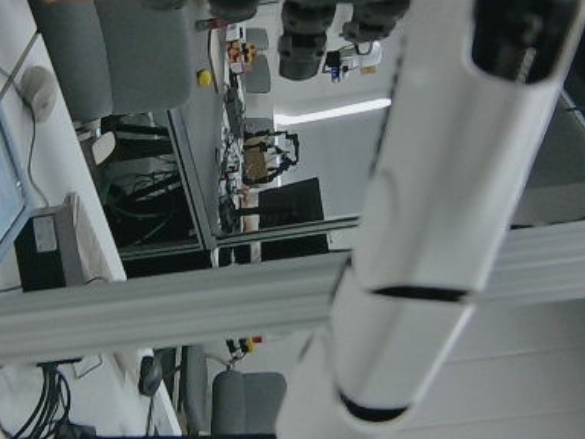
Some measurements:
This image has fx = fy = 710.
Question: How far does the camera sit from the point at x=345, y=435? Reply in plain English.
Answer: The camera is 0.226m from the point at x=345, y=435.

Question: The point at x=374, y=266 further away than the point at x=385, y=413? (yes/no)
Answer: no

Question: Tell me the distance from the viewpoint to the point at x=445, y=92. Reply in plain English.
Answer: Close to 0.093m.

